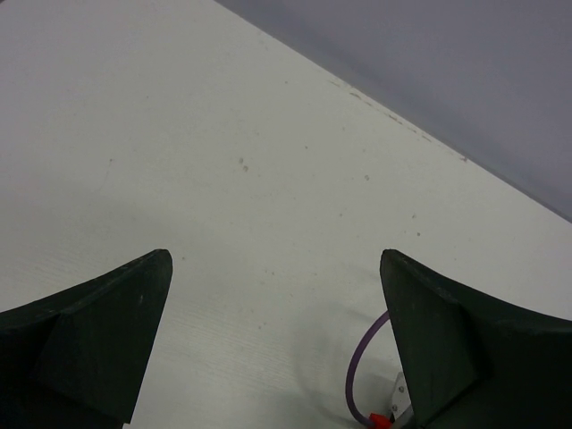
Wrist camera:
Which is farther away in this picture, the spot at pixel <390, 27> or the spot at pixel <475, 360>? Answer in a sentence.
Answer: The spot at pixel <390, 27> is the more distant one.
Is the spot at pixel <24, 149> less than 200 mm out from the lens? Yes or no?
Answer: no
camera distance: the spot at pixel <354, 410> less than the spot at pixel <497, 113>? Yes or no?
Answer: yes
